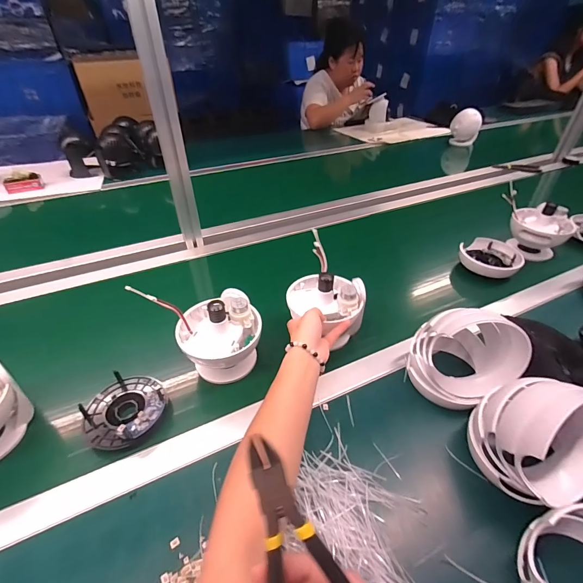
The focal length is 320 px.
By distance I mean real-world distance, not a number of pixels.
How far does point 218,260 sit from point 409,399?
0.794 m

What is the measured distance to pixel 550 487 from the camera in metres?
0.346

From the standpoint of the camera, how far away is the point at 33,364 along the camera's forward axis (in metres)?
0.774

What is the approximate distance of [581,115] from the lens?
1155 millimetres

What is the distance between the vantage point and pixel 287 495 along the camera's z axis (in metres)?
0.183

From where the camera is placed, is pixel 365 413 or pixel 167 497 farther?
pixel 365 413

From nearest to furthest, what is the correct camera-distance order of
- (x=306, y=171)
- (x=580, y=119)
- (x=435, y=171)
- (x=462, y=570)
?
(x=462, y=570) < (x=580, y=119) < (x=435, y=171) < (x=306, y=171)

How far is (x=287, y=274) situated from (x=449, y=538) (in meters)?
0.848

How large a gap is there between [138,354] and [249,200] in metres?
1.292

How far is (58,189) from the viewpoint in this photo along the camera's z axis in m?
1.059

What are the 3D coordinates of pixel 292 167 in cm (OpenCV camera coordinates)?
(0.8, -73.2, 190.9)

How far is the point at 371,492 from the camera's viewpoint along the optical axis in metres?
0.359

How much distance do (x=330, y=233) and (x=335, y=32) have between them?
122.0 cm

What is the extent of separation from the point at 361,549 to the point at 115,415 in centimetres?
33.2

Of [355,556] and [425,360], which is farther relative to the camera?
[425,360]

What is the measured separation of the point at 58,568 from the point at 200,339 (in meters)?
0.262

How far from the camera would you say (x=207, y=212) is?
1964 millimetres

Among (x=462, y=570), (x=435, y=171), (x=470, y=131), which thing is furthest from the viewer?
(x=435, y=171)

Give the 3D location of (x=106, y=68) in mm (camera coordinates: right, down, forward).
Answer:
(-1146, -1383, 2012)

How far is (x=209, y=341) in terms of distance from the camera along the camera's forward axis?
1.473 feet

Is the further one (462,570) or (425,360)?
(425,360)

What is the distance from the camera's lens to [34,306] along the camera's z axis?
2.552ft

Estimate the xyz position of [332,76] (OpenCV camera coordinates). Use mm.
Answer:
(213, -1115, 1680)
